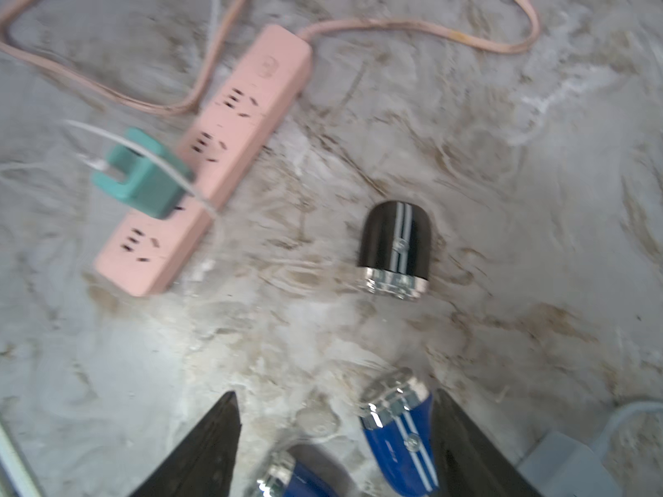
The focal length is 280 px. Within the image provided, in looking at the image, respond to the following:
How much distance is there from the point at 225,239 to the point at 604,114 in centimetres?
37.3

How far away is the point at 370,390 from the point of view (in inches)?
8.38

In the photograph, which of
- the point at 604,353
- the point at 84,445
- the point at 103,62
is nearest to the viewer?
the point at 84,445

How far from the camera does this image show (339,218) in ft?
0.79

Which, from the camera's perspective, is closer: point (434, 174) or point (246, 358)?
point (246, 358)

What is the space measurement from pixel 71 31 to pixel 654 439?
601 mm

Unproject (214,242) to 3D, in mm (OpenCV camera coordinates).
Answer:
(-98, -5, 234)

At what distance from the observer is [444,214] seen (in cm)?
24.5

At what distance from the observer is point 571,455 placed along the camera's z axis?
197 mm

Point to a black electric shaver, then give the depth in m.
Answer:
(395, 249), 0.207 m

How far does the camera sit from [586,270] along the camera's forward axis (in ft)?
0.80

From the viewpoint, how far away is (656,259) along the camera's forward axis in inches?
9.71

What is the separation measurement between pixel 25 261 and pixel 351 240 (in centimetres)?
26.4

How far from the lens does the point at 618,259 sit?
0.805ft

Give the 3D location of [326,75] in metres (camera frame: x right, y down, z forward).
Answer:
(-0.004, -0.151, 0.259)

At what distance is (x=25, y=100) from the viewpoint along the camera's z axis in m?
0.25

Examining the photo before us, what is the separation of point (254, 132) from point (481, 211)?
0.668 ft

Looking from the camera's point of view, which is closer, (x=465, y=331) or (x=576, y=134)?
(x=465, y=331)
